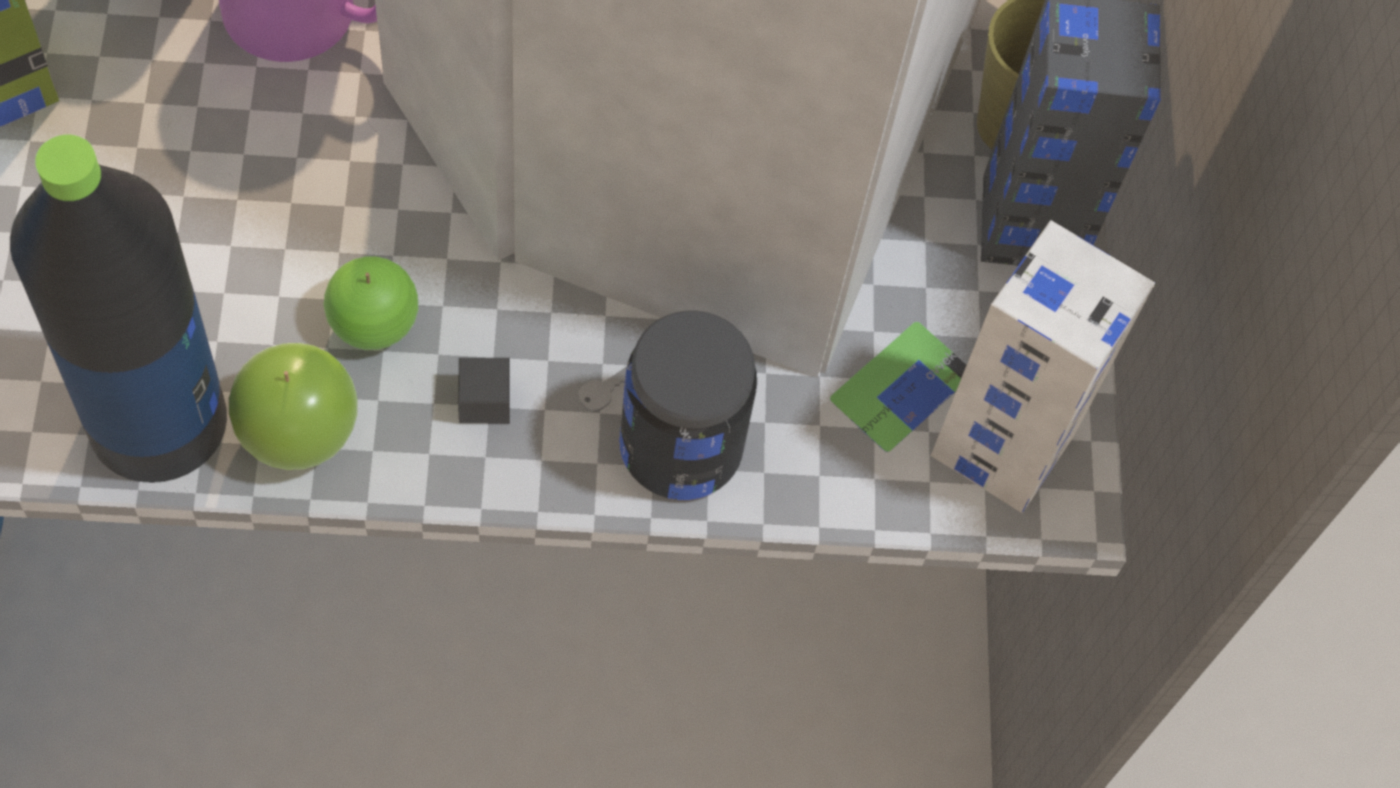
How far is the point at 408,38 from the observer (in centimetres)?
140.3

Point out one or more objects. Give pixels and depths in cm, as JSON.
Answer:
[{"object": "box", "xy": [1071, 123], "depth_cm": 133.5}, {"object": "card", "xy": [900, 386], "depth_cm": 144.6}]

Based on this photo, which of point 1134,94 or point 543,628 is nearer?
point 1134,94

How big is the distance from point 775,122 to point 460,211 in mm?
340

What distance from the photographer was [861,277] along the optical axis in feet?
4.716

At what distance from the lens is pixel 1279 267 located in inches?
54.26

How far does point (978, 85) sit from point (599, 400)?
0.369m

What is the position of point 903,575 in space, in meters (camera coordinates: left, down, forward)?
(-0.213, 0.190, 2.302)

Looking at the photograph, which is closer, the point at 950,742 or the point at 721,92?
the point at 721,92

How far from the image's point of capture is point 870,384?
144.5 centimetres

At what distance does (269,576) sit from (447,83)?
1003 millimetres

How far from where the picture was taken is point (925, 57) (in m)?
1.229

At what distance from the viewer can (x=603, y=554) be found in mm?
2289

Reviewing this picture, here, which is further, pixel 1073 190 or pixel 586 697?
pixel 586 697

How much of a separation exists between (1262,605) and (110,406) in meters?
1.413

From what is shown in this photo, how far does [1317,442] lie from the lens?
1.288 m

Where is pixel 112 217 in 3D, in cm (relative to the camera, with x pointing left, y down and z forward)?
(30.8, -9.2, 115.0)

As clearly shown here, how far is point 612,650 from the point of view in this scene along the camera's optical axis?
2.244 metres
